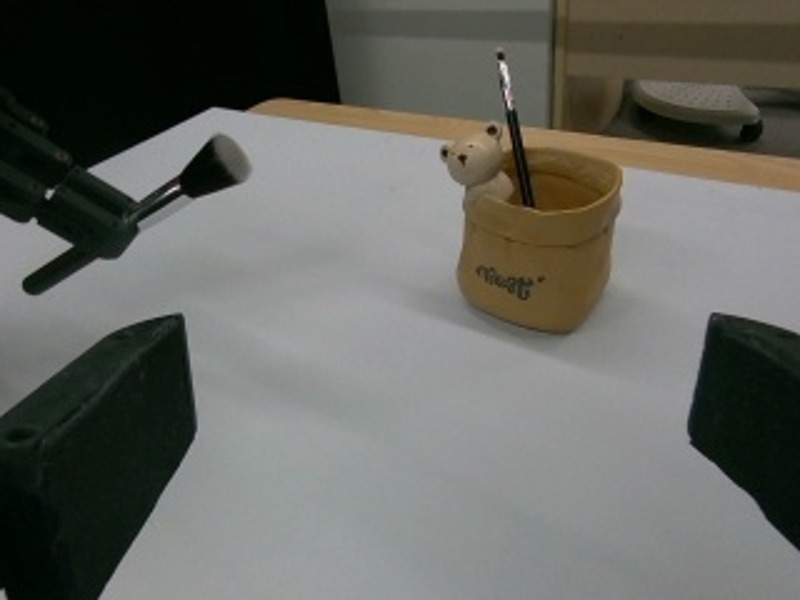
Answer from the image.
Determine the physical width of the tan cup at [533, 258]. I need it in m. Number only. -> 0.072
